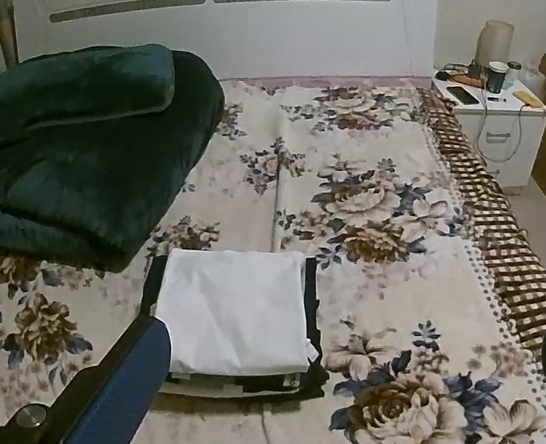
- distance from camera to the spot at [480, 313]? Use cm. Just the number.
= 81.6
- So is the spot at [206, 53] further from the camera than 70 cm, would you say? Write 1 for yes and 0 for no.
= 1
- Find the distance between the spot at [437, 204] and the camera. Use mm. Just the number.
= 1076
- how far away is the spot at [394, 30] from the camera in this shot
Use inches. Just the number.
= 63.9
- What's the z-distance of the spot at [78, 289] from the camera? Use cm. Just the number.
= 94.7
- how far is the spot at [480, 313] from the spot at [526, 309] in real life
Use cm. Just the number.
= 10.6
